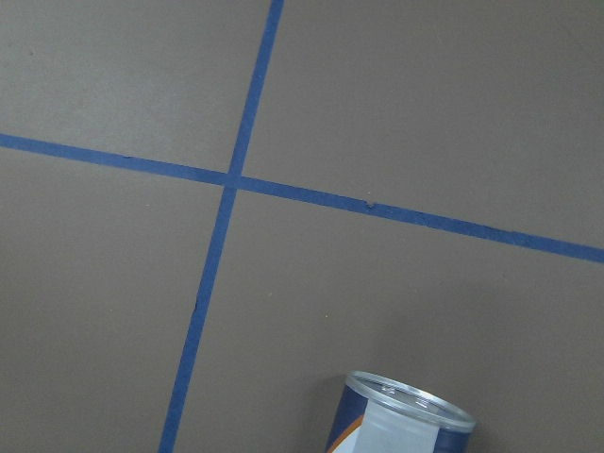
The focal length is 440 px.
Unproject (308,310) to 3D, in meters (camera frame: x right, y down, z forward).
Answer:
(0.004, 0.058, 0.309)

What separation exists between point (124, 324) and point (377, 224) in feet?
0.64

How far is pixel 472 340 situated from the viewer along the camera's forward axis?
30.1 cm

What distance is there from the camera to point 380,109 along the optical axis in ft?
1.08

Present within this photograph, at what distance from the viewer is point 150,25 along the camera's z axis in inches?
13.78

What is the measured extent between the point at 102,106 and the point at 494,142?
0.981 feet

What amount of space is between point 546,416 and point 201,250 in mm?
263

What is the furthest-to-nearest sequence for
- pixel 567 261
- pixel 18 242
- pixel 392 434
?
pixel 18 242, pixel 567 261, pixel 392 434

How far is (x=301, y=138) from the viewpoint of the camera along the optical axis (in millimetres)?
329

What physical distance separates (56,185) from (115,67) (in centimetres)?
10.3

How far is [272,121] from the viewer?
1.091 feet

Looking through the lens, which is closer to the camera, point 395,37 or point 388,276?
point 388,276

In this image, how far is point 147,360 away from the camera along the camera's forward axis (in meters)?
0.31

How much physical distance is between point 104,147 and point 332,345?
0.744 ft

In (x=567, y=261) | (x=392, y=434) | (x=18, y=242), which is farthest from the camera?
(x=18, y=242)

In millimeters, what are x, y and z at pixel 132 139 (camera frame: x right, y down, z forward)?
(-130, -68, 336)

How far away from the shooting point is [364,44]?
1.113ft

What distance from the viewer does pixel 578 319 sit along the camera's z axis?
0.30 m

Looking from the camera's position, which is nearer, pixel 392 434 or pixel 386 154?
pixel 392 434

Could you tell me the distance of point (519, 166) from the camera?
1.046 ft

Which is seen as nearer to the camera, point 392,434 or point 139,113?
point 392,434

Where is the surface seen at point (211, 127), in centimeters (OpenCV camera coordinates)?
(-6.9, -7.7, 33.4)

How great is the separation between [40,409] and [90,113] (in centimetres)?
22.0
